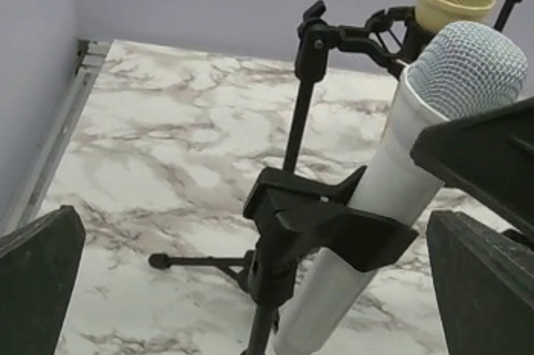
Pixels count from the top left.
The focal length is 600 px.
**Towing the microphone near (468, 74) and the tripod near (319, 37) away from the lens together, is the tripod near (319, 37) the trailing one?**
No

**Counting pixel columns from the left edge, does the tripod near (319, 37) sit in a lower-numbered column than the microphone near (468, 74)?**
Yes

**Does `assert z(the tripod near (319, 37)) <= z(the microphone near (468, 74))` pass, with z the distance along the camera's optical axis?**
No

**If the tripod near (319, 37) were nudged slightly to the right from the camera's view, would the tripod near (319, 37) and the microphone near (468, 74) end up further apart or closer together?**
Closer together

